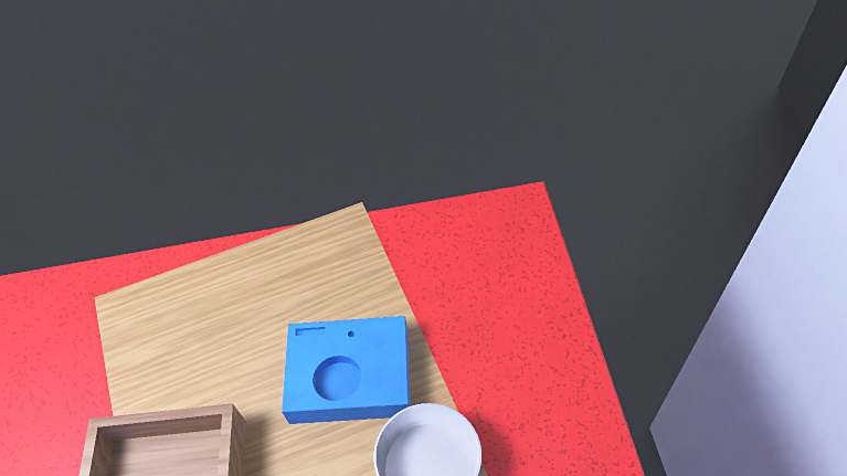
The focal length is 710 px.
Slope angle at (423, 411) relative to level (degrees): 85
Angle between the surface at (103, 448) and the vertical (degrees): 0
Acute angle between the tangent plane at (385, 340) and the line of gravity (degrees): 90
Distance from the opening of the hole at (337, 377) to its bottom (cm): 1.4
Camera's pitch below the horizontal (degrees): 54
